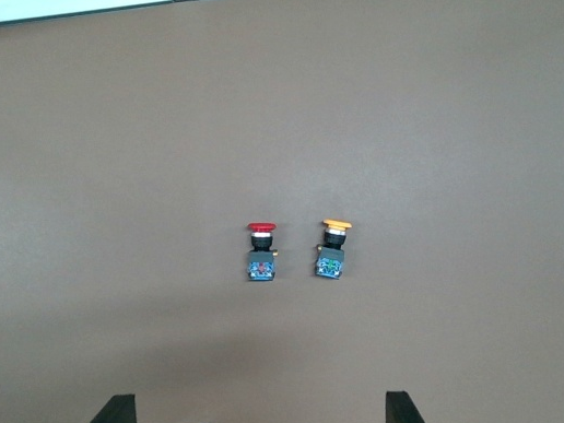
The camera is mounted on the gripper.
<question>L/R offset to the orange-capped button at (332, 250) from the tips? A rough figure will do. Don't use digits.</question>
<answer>Right seven centimetres</answer>
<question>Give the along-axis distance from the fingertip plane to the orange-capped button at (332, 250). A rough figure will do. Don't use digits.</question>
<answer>Forty-one centimetres</answer>
